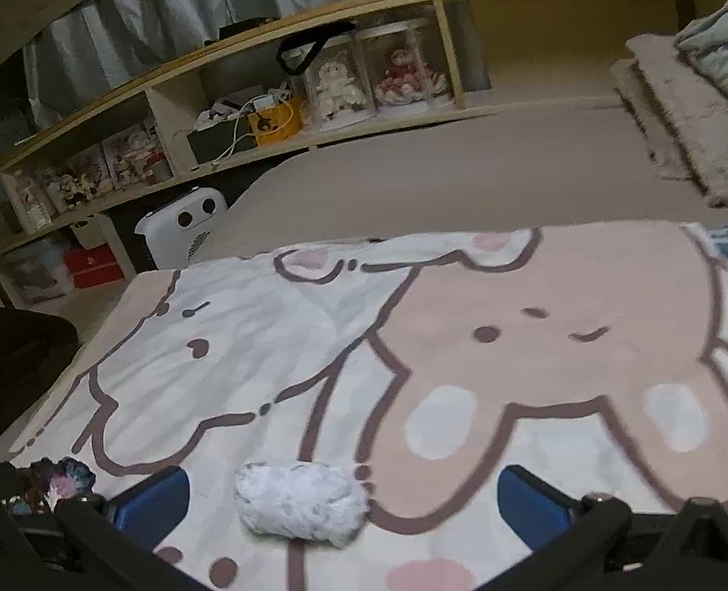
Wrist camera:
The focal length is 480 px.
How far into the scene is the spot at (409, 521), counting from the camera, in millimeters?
253 mm
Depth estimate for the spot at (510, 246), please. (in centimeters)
47.1 cm
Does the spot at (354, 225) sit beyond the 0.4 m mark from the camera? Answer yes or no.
yes
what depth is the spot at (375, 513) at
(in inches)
10.3 in
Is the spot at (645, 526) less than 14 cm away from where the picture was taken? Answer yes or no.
yes
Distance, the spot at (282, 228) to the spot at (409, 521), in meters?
0.505 m
